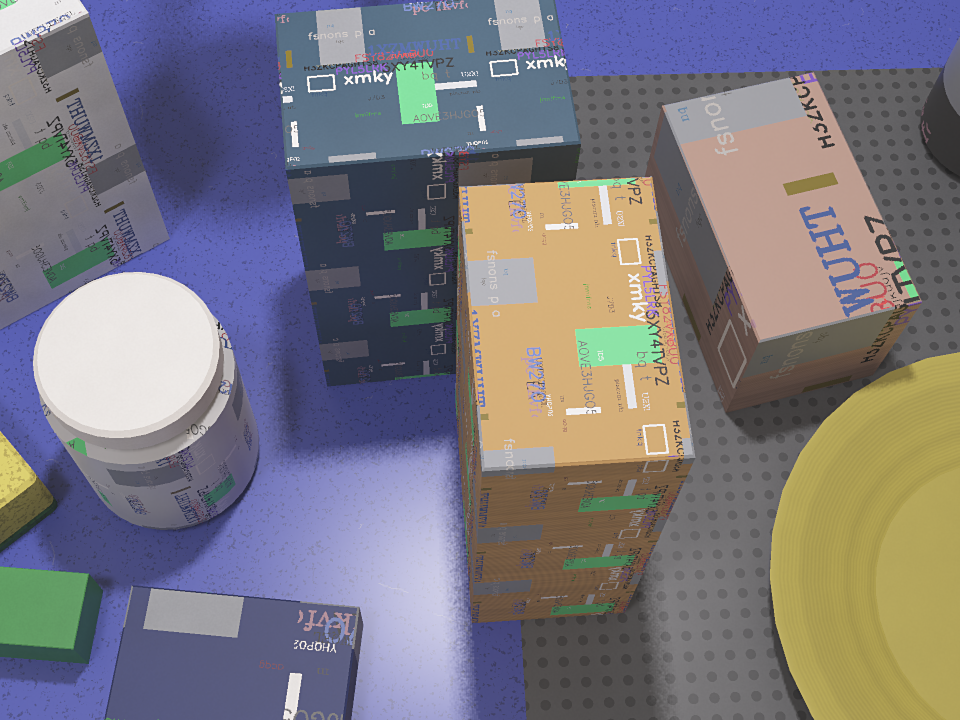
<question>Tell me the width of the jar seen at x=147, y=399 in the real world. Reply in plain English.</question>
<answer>roughly 7.0cm</answer>
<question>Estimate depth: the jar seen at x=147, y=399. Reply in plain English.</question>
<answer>Close to 48.0cm.</answer>
